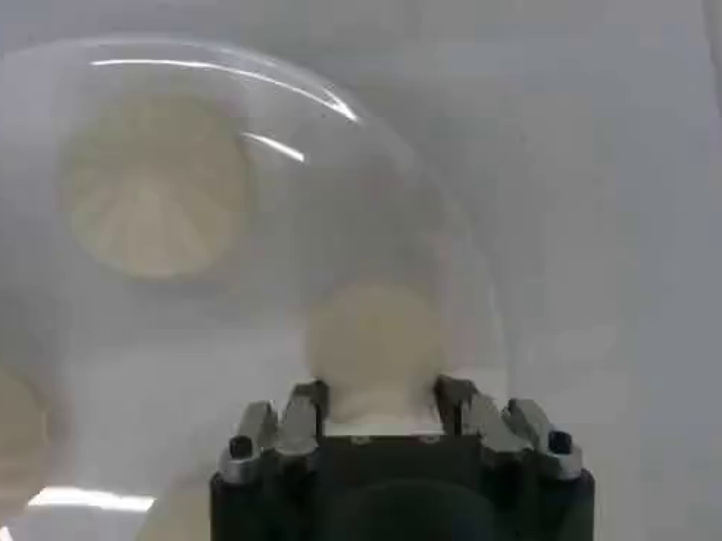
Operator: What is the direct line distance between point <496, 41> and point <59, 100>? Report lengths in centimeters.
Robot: 23
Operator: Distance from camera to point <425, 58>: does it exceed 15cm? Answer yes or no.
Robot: yes
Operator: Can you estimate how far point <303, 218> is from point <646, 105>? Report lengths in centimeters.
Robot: 22
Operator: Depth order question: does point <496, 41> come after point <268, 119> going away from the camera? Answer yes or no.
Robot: yes
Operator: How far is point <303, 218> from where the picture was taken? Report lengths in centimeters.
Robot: 24
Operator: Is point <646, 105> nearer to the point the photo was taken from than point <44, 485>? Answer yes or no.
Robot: no
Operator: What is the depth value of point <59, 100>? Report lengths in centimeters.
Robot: 21
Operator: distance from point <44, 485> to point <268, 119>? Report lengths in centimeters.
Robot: 19
